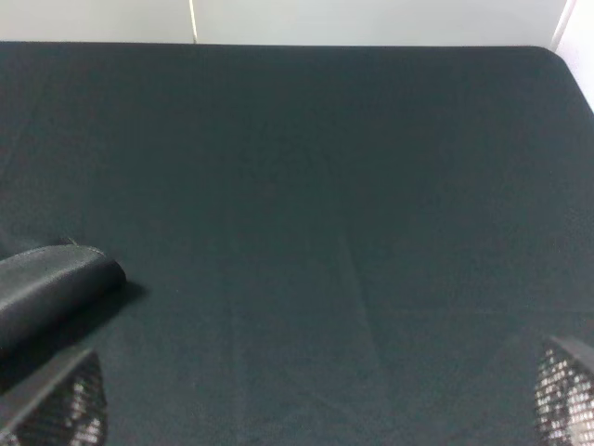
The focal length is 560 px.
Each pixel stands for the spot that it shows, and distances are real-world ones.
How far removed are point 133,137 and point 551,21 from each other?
54.2 centimetres

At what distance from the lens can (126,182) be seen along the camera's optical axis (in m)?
0.50

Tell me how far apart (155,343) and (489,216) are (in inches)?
11.54

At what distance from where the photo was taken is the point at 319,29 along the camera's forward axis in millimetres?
698

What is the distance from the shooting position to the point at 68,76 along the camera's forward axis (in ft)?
1.98

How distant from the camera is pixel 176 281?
0.43 m

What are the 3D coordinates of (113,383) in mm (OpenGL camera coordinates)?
(-118, -102, -369)

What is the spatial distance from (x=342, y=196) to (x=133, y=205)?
0.592 ft

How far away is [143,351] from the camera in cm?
38.5

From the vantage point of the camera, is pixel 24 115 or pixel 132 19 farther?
pixel 132 19

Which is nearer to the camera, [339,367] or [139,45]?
[339,367]

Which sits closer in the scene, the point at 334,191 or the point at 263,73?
the point at 334,191

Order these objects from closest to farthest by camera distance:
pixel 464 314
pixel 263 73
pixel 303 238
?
pixel 464 314
pixel 303 238
pixel 263 73

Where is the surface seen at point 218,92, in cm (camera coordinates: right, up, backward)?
(-8.1, 14.3, -59.7)

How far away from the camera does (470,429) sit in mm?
353

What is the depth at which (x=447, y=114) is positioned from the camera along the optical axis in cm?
58.0

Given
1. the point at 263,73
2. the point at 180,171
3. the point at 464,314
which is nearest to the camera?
the point at 464,314

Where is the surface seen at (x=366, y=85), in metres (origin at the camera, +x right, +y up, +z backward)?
(0.078, 0.155, -0.615)

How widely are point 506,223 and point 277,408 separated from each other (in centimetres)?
25.3

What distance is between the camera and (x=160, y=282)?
1.392 ft

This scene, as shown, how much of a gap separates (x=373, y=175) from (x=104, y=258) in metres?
0.25

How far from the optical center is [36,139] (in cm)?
52.5

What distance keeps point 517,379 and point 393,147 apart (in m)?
0.25
